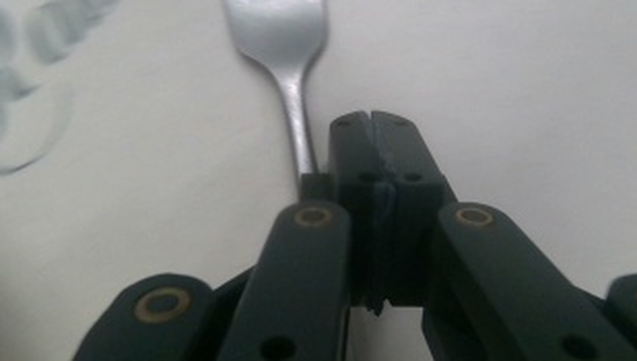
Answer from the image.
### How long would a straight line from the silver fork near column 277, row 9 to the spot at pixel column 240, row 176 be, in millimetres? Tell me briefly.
About 41 millimetres apart.

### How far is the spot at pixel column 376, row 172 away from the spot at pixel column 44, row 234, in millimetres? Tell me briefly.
About 78 millimetres, straight-line.

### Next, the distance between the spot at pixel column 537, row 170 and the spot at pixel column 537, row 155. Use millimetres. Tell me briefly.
Roughly 4 millimetres.

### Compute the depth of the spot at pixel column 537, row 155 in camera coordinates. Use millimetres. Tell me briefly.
Roughly 113 millimetres.

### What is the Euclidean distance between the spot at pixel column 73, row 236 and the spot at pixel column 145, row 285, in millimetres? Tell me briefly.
Looks like 49 millimetres.

